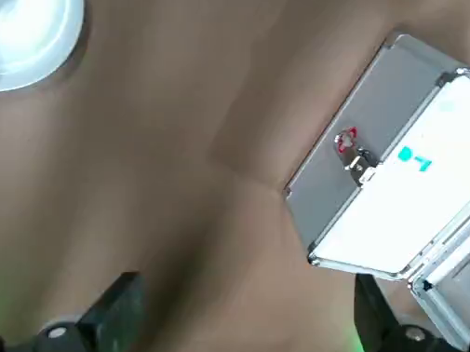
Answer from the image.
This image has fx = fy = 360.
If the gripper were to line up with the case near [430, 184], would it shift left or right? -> Pretty sure it's right.
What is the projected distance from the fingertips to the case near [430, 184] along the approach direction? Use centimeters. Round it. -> Around 23 cm to go.
